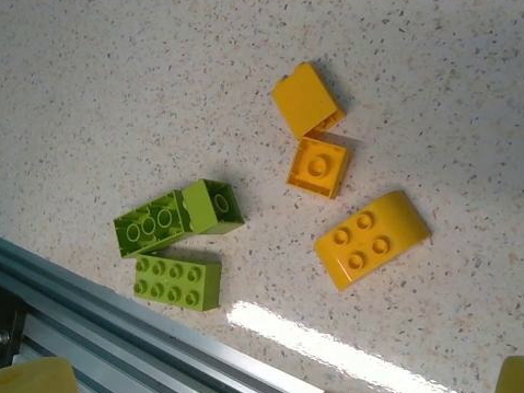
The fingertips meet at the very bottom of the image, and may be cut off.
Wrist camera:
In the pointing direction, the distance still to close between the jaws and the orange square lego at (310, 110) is 0.194 meters.
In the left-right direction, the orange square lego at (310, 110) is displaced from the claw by 0.017 meters right.
